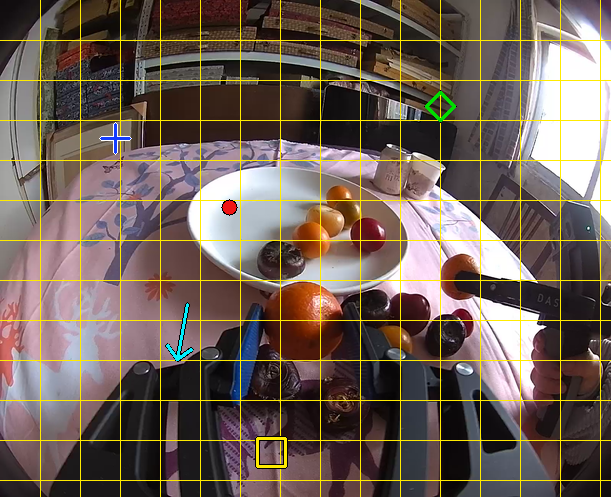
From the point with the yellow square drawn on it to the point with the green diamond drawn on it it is seventy-one inches.
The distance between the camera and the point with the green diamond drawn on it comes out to forty-six inches.
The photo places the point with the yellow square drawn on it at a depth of four inches.
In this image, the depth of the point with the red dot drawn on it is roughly eleven inches.
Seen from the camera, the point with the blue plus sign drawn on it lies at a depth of twenty-nine inches.
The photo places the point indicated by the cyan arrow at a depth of six inches.
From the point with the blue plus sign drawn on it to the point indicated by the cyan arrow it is forty-five inches.
